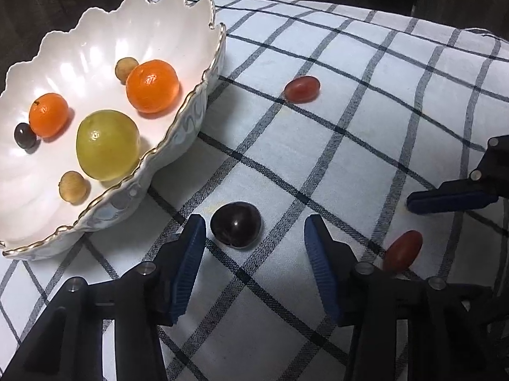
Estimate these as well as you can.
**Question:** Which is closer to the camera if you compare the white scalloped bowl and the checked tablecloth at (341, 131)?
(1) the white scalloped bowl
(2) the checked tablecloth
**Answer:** (2) the checked tablecloth

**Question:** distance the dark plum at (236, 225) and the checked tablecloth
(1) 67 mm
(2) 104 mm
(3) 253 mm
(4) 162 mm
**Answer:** (2) 104 mm

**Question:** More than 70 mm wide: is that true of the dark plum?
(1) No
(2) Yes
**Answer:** (1) No

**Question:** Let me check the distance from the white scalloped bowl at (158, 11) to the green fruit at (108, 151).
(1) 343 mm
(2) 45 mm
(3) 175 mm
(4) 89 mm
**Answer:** (3) 175 mm

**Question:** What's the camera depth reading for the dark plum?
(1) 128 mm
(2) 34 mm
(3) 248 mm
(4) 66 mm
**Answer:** (1) 128 mm

